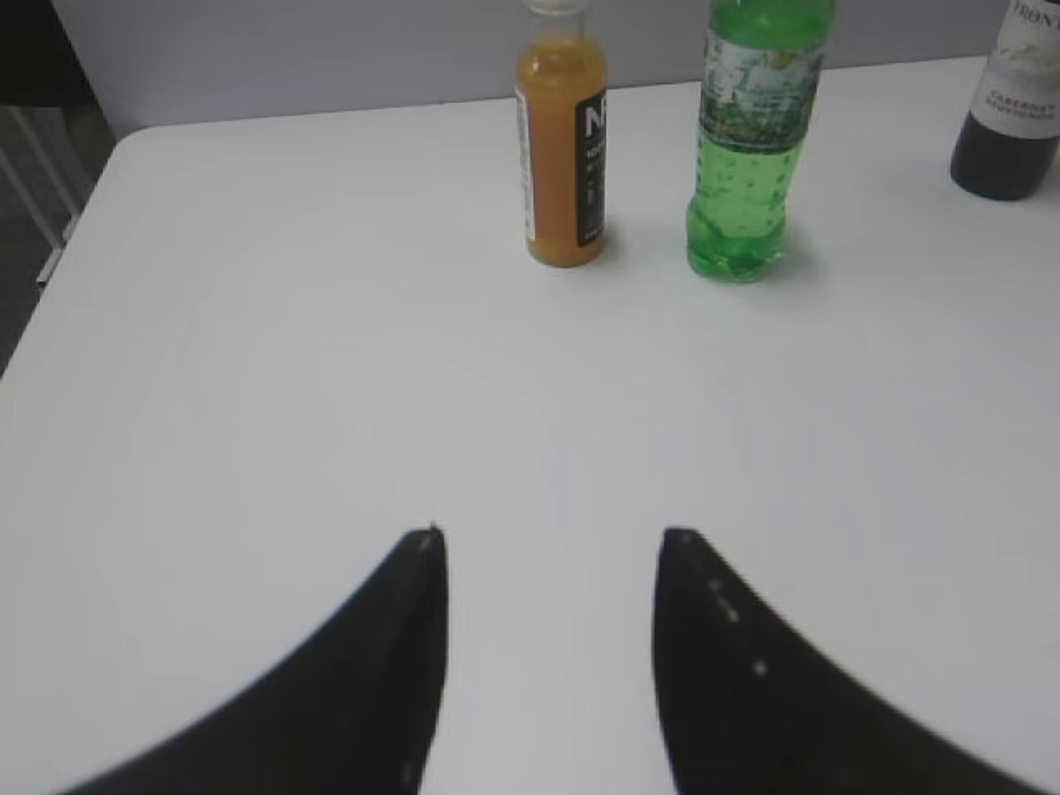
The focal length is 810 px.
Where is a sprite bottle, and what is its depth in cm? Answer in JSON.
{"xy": [764, 42], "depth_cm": 37.5}
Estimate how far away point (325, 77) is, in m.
0.62
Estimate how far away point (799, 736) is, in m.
0.07
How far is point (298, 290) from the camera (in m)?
0.49
